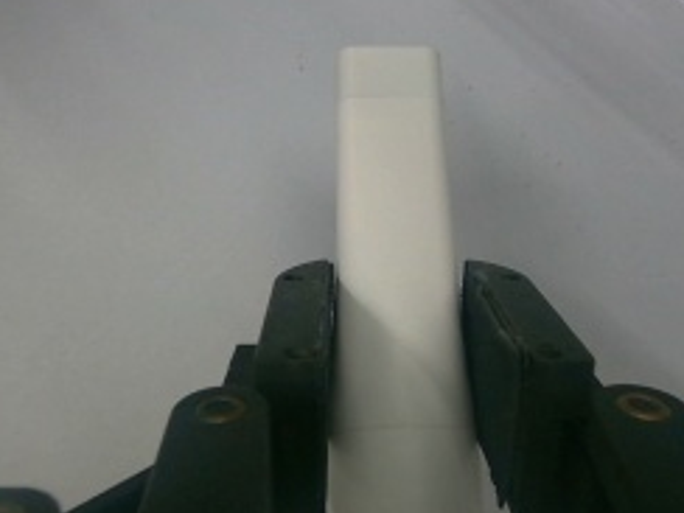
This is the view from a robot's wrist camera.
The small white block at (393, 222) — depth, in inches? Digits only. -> 3.3
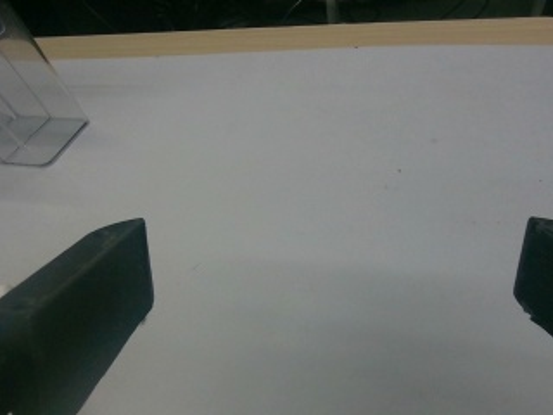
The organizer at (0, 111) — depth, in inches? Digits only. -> 10.8
